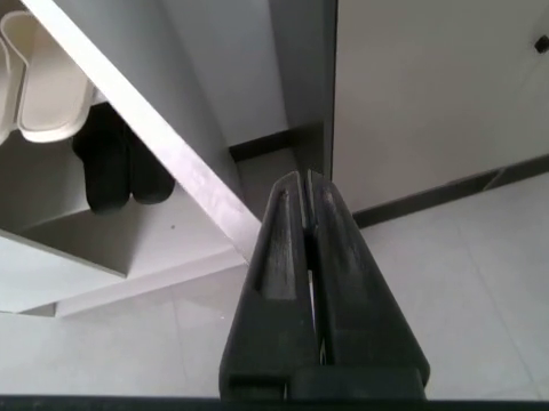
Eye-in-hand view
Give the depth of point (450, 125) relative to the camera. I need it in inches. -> 22.3 inches
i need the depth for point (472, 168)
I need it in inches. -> 30.6 inches
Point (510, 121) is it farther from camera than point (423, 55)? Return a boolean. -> true
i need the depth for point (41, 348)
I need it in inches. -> 38.4 inches
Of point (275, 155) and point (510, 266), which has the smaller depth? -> point (510, 266)
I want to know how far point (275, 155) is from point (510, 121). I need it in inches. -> 24.1 inches
